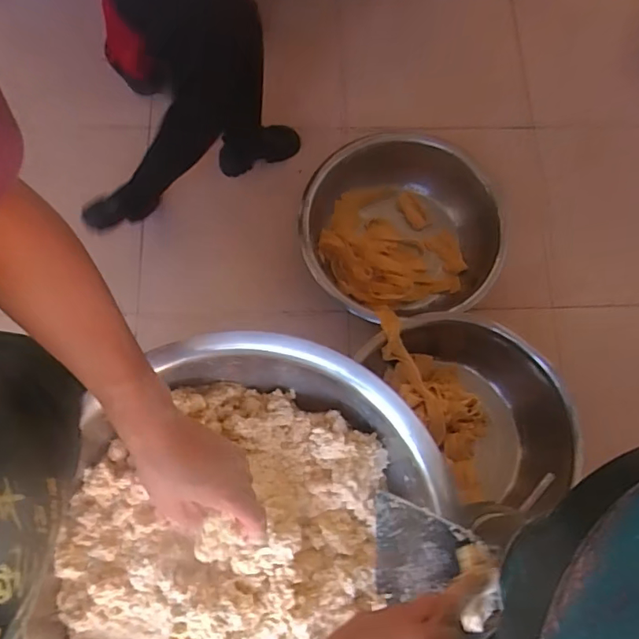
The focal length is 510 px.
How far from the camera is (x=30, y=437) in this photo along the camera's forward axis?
1.284ft

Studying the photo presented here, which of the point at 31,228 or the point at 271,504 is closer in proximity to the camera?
the point at 31,228

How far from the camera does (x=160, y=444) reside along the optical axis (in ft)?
1.40

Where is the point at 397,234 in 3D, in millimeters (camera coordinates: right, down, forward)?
(225, -243, 1466)

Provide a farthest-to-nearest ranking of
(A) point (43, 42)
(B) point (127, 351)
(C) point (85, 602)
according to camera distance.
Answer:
(A) point (43, 42), (C) point (85, 602), (B) point (127, 351)

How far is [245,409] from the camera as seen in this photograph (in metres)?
0.64

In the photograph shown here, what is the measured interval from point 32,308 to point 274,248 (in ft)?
3.66

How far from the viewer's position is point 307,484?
59.7cm

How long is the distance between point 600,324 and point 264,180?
1054 millimetres

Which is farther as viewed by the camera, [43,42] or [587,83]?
[587,83]

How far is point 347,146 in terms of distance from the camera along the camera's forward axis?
4.622 feet

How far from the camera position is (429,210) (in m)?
1.45

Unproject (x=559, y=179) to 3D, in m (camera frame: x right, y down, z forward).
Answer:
(0.756, -0.439, 1.606)

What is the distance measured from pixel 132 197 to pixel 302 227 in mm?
462

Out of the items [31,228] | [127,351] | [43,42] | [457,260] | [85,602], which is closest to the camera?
[31,228]

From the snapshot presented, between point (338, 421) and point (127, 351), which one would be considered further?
point (338, 421)

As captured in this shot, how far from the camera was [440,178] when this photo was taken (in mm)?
1392

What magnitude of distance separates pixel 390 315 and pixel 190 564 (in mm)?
847

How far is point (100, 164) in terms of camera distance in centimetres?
161.9

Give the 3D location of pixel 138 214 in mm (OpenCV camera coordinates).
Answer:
(-486, -283, 1374)

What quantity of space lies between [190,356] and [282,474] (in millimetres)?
175

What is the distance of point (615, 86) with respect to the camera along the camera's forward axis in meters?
1.86

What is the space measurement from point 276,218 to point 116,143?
1.855ft
